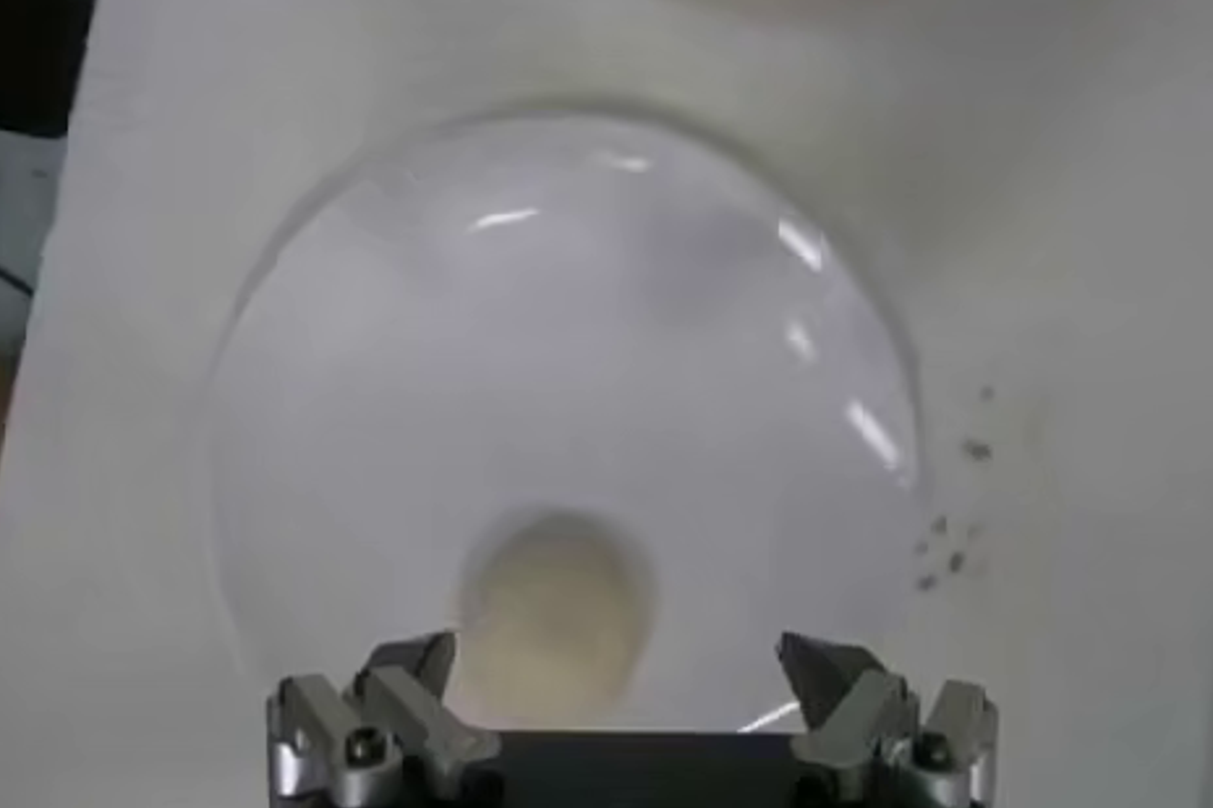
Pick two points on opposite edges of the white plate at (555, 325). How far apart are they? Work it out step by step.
Real span ≈ 31.1 cm
Edge pixels: (210, 413), (913, 427)
Span in pixels = √((913 − 210)² + (427 − 413)²) = 703 px
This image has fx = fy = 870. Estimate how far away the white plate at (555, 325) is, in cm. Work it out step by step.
Depth = focal length × real span / span in pixels = 870 × 31.1 / 703 = 38.5 cm
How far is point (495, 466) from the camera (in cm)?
38.4
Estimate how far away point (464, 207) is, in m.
0.376
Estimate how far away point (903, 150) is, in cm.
41.1
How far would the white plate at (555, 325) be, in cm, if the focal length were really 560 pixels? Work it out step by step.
Depth = focal length × real span / span in pixels = 560 × 31.1 / 703 = 24.8 cm
